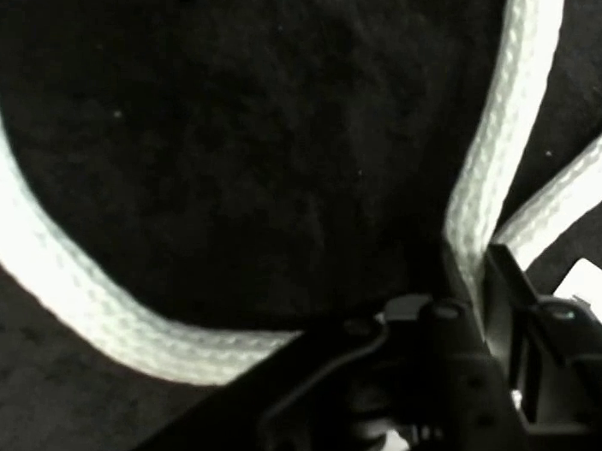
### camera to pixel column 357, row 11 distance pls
15.0 cm

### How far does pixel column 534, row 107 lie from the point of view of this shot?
16.0 cm

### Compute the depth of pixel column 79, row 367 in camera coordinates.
16.6 cm

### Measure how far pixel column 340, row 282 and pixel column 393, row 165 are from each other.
3.7 cm

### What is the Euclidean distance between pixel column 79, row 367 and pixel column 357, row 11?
11.3 cm

